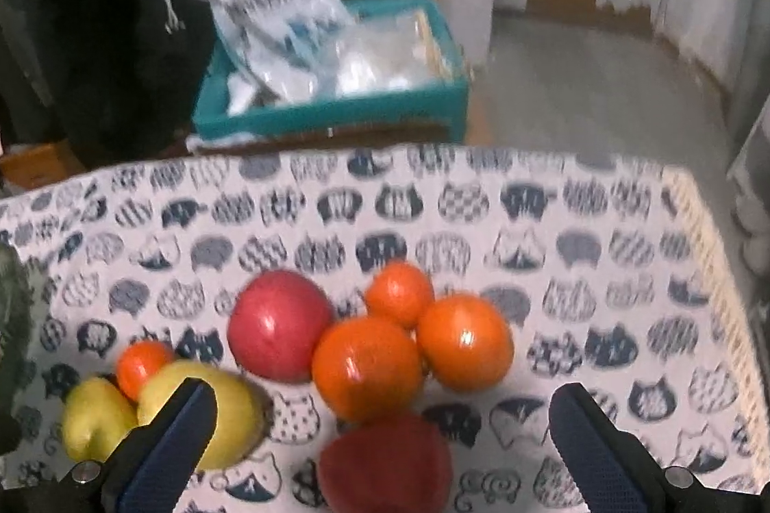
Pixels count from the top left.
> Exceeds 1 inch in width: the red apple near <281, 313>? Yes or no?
Yes
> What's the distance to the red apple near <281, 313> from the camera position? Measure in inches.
9.7
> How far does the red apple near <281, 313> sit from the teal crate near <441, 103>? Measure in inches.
14.0
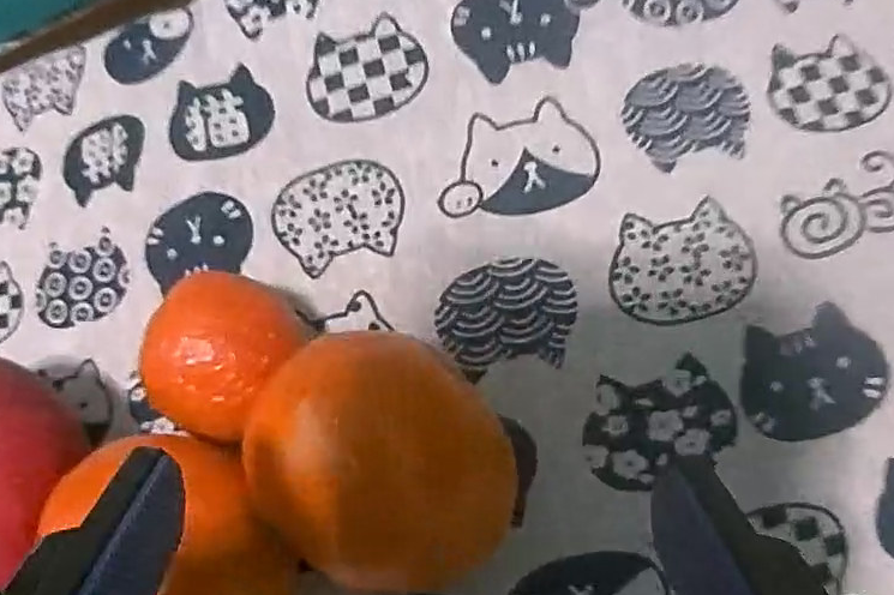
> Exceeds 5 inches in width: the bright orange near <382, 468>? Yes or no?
No
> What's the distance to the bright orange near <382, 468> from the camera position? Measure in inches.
5.7
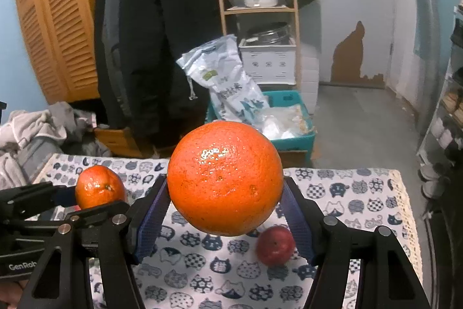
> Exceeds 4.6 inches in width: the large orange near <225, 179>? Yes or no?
No
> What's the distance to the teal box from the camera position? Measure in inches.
30.0
